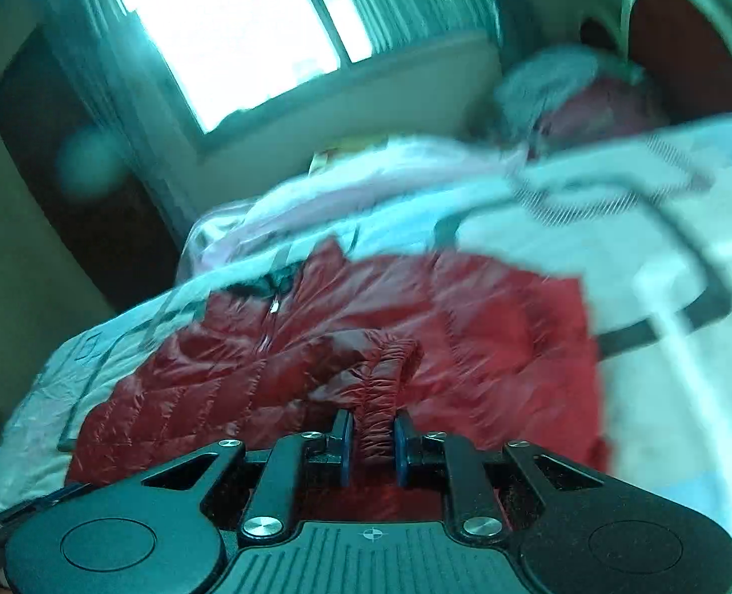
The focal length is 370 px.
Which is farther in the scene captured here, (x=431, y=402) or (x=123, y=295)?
(x=123, y=295)

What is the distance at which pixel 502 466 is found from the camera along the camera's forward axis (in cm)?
8.0

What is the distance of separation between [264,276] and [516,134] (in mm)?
1091

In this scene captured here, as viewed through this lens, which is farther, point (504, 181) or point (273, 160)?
point (273, 160)

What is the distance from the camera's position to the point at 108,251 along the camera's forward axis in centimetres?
185.0

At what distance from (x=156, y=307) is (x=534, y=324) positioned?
590mm

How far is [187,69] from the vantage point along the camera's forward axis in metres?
1.470

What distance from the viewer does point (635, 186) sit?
341 mm

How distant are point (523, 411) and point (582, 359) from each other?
0.203 feet

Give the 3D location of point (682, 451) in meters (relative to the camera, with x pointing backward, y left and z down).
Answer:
(-0.143, -0.178, 0.082)

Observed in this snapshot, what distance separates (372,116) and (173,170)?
100.3 cm

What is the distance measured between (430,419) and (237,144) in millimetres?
1774

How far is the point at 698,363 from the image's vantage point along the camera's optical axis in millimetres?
174

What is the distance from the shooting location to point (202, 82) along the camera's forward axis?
151.7 cm

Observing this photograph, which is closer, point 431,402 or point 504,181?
point 431,402

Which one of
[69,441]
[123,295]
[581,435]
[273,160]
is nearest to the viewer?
[581,435]

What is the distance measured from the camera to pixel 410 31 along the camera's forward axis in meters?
1.369

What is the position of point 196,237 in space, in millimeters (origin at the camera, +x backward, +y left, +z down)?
(-1085, 528, -194)

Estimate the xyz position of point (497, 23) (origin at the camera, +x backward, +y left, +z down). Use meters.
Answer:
(-1.237, -0.544, -1.193)

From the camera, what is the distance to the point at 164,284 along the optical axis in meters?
1.947

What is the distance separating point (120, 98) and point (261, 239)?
1482 mm

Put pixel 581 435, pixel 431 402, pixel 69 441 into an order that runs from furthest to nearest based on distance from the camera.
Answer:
pixel 69 441 → pixel 431 402 → pixel 581 435

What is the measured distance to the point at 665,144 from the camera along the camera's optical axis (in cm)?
38.5
